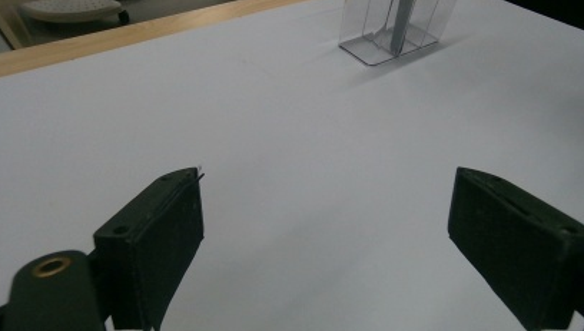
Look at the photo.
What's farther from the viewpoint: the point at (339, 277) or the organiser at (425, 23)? The farther one is the organiser at (425, 23).
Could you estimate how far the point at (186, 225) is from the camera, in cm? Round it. Maybe 8 centimeters.
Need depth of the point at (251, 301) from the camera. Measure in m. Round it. 0.18 meters.
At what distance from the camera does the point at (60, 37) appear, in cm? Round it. 147 centimeters from the camera.
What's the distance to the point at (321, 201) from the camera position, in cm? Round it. Roughly 22 centimeters.
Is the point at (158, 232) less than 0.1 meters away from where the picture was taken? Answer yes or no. Yes
